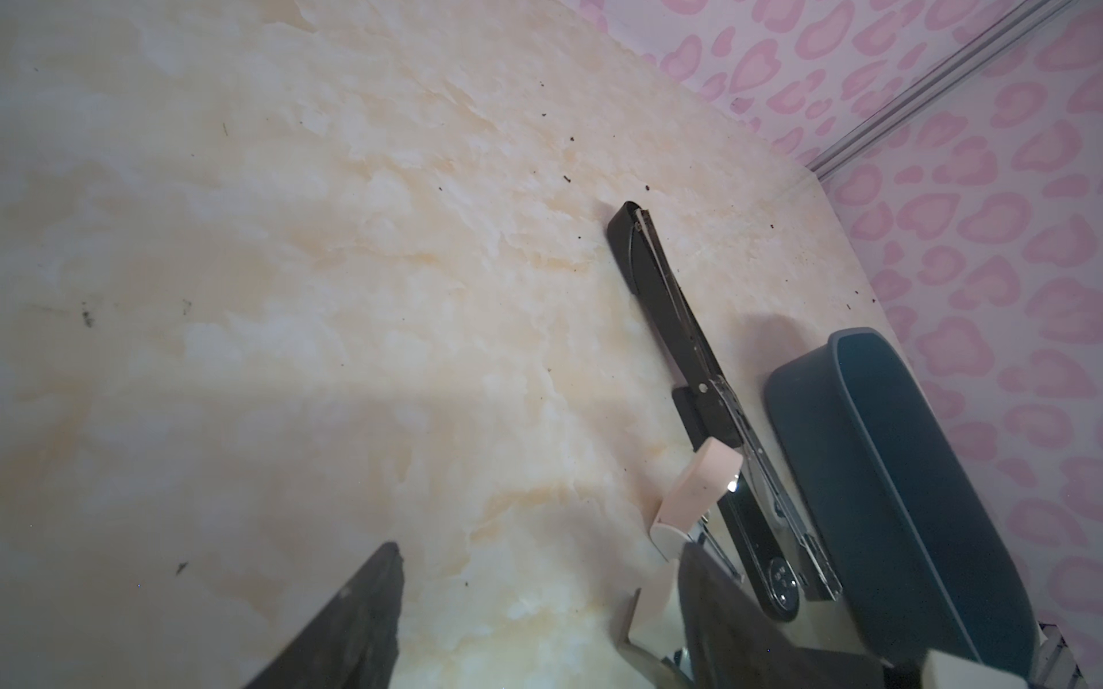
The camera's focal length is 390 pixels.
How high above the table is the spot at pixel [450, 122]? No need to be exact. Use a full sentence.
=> The spot at pixel [450, 122] is 0 centimetres above the table.
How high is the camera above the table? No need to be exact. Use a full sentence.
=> The lens's height over the table is 18 centimetres.
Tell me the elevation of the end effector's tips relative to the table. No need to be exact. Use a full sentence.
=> The tool tip's height over the table is 9 centimetres.
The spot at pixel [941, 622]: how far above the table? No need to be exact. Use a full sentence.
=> The spot at pixel [941, 622] is 6 centimetres above the table.
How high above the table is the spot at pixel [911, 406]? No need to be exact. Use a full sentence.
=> Measured up from the table, the spot at pixel [911, 406] is at 6 centimetres.
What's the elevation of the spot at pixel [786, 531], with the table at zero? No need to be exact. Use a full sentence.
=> The spot at pixel [786, 531] is 3 centimetres above the table.
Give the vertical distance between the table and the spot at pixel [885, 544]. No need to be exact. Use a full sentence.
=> The spot at pixel [885, 544] is 5 centimetres above the table.
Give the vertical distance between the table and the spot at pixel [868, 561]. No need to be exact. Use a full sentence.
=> The spot at pixel [868, 561] is 3 centimetres above the table.
